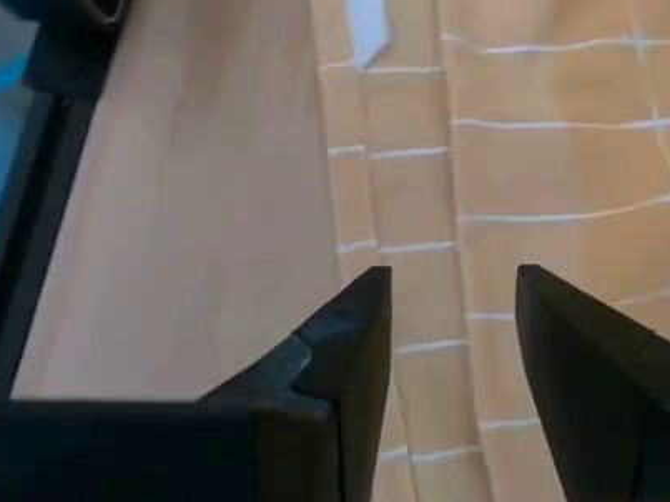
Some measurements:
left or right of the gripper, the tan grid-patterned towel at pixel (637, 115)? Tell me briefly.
Right, that's it.
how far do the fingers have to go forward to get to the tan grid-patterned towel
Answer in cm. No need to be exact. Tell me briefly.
Approximately 5 cm.
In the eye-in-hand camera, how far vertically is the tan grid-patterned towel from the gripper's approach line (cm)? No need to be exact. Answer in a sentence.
Shift 3 cm up to line up.
